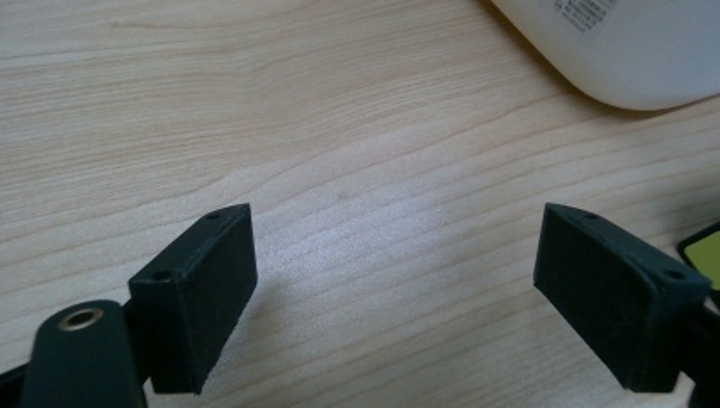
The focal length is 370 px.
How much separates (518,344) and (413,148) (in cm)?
7.2

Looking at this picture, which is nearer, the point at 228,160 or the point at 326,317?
the point at 326,317

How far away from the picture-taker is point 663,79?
0.121 meters

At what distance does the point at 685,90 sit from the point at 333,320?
0.454 ft

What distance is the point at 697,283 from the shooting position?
0.194 feet

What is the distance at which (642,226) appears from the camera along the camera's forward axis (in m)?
0.124

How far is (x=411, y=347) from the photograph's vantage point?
102mm

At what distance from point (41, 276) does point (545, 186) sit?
16.3 cm

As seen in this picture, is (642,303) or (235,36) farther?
(235,36)

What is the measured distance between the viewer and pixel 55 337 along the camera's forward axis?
0.056 m

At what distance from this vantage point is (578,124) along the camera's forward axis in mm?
145

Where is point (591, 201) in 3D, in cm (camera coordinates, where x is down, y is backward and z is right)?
(-0.1, -12.8, 8.1)

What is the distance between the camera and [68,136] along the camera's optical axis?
13.1 cm

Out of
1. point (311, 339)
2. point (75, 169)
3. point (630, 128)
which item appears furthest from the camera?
point (630, 128)

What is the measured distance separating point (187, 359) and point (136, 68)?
5.22 inches

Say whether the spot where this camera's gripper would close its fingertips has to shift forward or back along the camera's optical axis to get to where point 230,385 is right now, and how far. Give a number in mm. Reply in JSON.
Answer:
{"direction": "back", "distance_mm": 18}

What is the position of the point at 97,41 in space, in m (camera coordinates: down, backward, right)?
(-0.070, -0.156, -0.112)

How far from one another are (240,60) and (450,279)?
122mm

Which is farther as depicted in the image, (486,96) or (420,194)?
(486,96)

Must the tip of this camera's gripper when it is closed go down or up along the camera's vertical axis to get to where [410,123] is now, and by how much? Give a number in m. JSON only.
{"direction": "up", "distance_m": 0.039}

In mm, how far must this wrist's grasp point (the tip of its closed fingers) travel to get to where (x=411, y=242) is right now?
9

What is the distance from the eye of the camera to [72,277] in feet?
0.350

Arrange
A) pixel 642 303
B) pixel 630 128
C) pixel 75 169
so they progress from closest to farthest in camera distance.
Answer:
1. pixel 642 303
2. pixel 75 169
3. pixel 630 128

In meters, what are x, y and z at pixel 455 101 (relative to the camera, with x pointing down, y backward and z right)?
(-0.042, -0.148, 0.038)

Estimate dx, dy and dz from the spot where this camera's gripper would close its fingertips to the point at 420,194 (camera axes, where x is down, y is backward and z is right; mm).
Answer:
(-11, -12, 11)

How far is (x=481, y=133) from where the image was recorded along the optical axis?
5.53 inches

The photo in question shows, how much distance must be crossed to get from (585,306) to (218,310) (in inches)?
2.97
